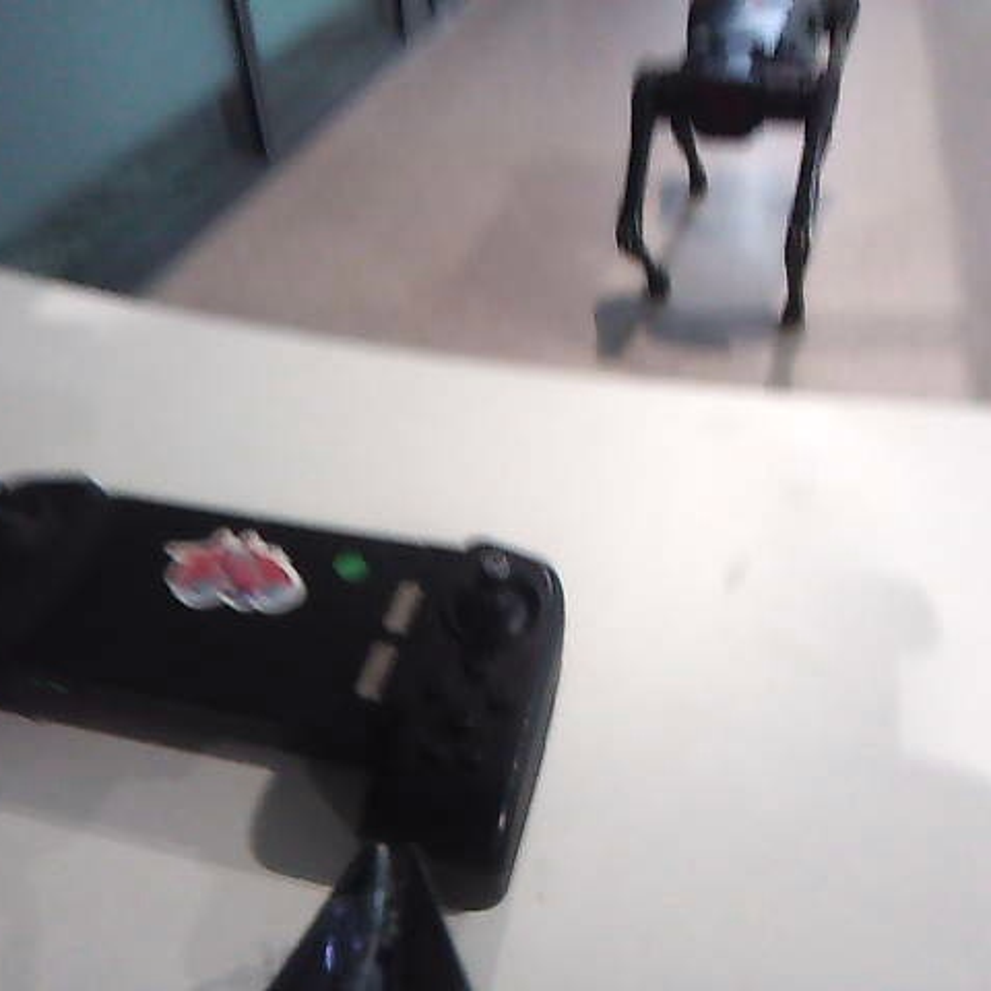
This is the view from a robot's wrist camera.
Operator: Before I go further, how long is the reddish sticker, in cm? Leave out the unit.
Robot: 4.5
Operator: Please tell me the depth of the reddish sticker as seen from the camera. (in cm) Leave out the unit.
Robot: 31.3
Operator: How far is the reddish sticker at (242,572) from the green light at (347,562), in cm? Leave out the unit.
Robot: 3.5
